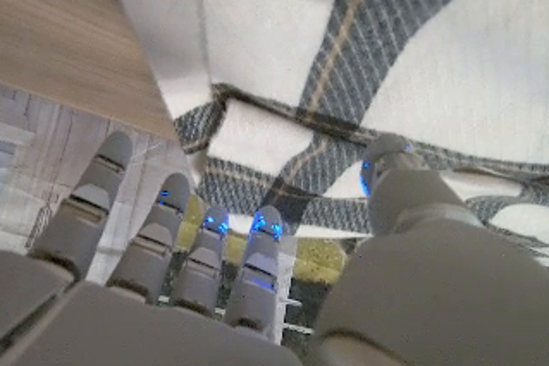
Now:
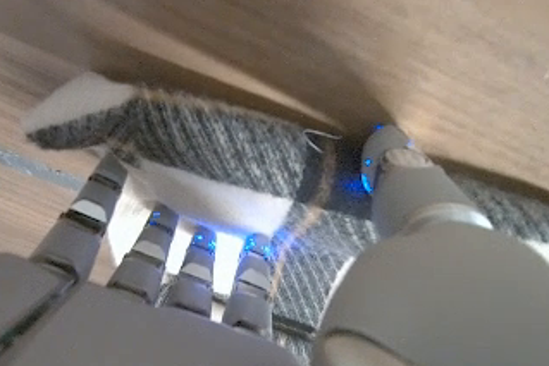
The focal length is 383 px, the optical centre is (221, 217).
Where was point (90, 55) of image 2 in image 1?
out of view
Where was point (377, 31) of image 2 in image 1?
out of view
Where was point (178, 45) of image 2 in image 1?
out of view
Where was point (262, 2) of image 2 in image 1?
out of view
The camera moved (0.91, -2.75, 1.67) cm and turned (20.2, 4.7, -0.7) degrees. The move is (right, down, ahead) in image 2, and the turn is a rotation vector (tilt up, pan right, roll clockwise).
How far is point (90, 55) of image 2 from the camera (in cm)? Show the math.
Match in image 1: out of view, so can't triangulate
Estimated depth ≈ 13.3 cm
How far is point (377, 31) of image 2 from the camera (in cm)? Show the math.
Match in image 1: out of view, so can't triangulate
Estimated depth ≈ 10.1 cm
